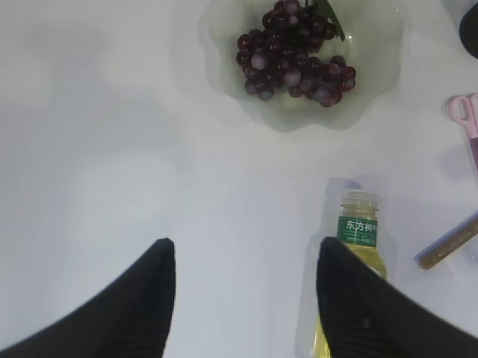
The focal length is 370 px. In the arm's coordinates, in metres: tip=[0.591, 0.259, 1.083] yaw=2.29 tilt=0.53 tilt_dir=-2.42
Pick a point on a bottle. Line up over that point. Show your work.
Bottle: pixel (359, 230)
Spot straight below the gripper: (243, 237)
Offset right in the image ≈ 0.121 m
Offset up in the image ≈ 0.009 m
Image right, in the arm's axes = (cos(yaw), sin(yaw)) = (cos(2.29), sin(2.29)) = (-0.659, 0.752)
Image up, in the arm's axes = (-sin(yaw), cos(yaw)) = (-0.752, -0.659)
Move = offset right * image right + offset up * image up = 0.121 * (-0.659, 0.752) + 0.009 * (-0.752, -0.659) = (-0.087, 0.085) m
Target = tip + move = (0.591, 0.259) + (-0.087, 0.085) = (0.504, 0.344) m
Length of the move = sqrt((-0.087)^2 + 0.085^2) = 0.122 m
Lined up already (within 0.02 m)? 0.122 >= 0.02, so no
